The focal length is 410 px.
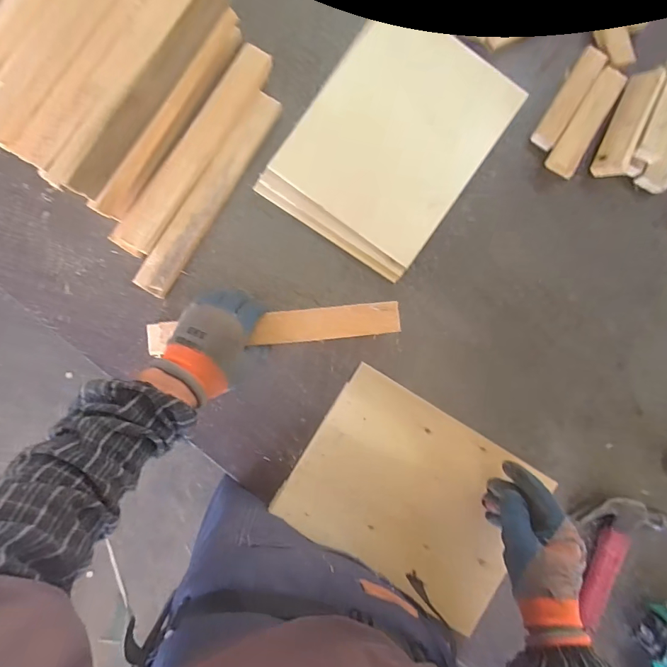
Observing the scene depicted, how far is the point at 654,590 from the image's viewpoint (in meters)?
0.55

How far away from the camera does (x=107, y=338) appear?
1.795 ft

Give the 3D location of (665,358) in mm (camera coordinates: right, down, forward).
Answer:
(466, 35, 574)

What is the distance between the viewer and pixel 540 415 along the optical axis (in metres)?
0.56

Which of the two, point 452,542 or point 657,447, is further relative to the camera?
point 657,447

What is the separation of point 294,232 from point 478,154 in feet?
0.90

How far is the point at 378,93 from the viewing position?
0.56m

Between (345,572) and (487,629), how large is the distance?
11.41 inches

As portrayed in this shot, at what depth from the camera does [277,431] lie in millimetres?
555

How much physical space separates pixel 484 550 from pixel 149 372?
462mm

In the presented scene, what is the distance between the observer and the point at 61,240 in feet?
1.80

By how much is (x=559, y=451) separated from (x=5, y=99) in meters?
0.78

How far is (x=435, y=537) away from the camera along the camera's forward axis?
0.53 metres

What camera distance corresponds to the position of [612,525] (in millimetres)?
544

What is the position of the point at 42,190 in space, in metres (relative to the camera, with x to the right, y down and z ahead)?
(-0.387, -0.191, 0.544)

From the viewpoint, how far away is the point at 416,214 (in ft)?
1.83

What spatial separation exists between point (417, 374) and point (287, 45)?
50.2 cm

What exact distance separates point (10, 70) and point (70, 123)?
65 mm

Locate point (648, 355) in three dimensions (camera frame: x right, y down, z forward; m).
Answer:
(0.443, 0.030, 0.574)

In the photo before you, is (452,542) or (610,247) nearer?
(452,542)
